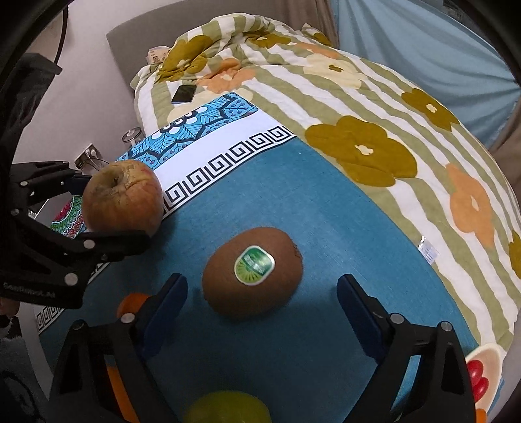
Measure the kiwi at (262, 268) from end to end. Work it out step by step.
True size ≈ 6.3 cm
Edges: (203, 293), (300, 253)
Apparent size = √((300 - 203)² + (293 - 253)²) = 105 px
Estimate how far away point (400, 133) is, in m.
0.441
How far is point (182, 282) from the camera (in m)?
0.106
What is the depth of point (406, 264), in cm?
13.4
